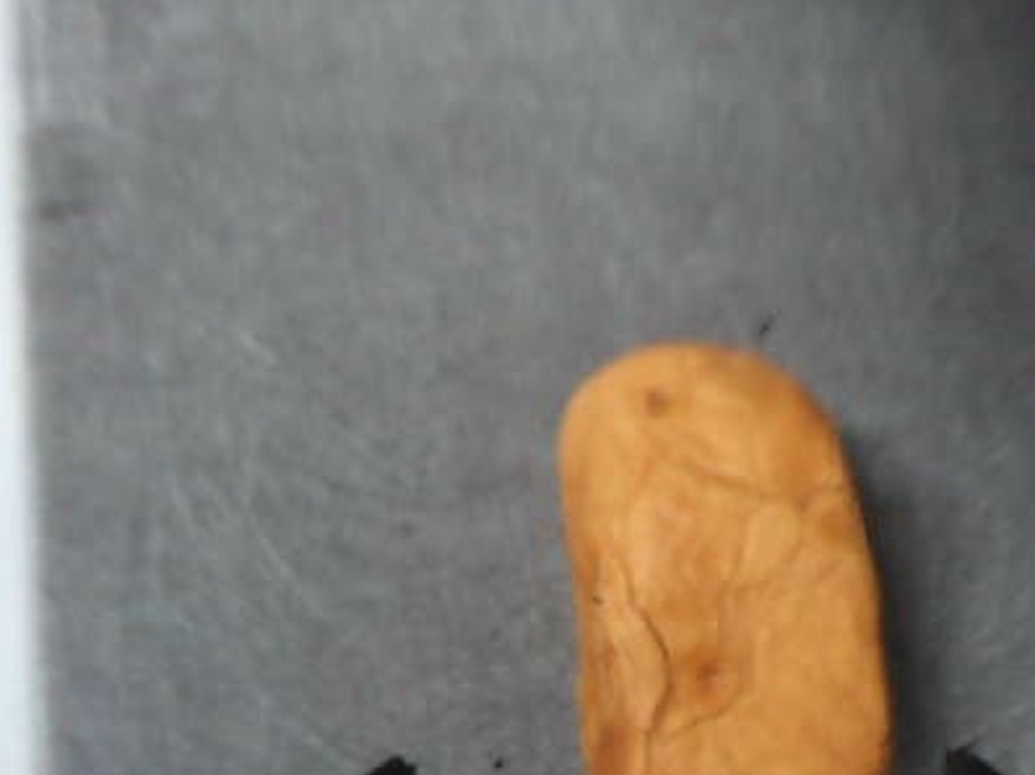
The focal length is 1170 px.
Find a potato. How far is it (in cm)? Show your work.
Position in the image: (726, 630)
Edges: (579, 634), (880, 608)
Apparent size = sqrt((880 - 579)**2 + (634 - 608)**2) = 302 px
Real size ~ 4.6 cm
Depth = focal length * real size / apparent size = 1170 * 4.6 / 302 = 17.8 cm
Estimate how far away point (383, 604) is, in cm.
22.0
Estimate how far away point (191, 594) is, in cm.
22.0
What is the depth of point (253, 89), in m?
0.25
